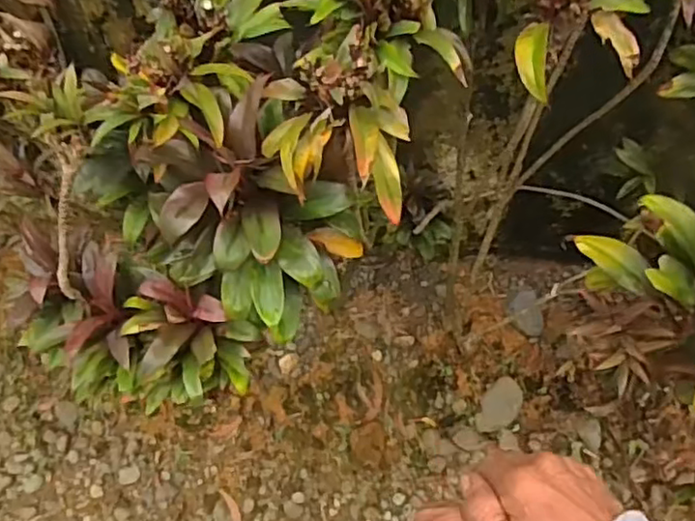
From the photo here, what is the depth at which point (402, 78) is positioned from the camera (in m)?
0.502

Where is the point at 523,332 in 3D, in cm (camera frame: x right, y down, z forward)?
(38.5, 15.6, 139.8)

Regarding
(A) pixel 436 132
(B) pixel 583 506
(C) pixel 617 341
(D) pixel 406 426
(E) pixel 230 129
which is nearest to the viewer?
(B) pixel 583 506

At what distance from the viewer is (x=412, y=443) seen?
4.417 ft

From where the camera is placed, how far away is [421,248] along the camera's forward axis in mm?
1192

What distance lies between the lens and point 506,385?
1.360m

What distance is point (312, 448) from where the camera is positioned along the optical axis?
4.493 feet

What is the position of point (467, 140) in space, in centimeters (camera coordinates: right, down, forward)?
(21.9, -21.9, 116.8)

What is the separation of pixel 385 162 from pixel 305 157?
5.9 cm

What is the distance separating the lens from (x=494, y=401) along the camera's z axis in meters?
1.347

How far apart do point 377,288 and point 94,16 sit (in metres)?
0.843

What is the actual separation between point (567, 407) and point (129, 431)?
0.954 m

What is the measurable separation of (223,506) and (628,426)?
85.7 centimetres

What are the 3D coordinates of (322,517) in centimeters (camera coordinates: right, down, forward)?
(-5.2, 53.3, 133.2)

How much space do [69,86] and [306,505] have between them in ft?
3.521

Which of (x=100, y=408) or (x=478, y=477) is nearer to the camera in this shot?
(x=478, y=477)

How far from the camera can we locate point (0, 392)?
1523mm

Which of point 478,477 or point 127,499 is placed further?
point 127,499

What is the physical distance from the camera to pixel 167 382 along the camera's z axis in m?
0.640

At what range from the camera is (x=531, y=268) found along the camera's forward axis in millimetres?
1547

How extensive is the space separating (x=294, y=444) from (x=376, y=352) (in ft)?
0.882

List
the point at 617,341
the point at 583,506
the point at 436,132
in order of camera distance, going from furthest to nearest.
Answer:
the point at 436,132
the point at 617,341
the point at 583,506

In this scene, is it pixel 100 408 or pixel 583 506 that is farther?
pixel 100 408
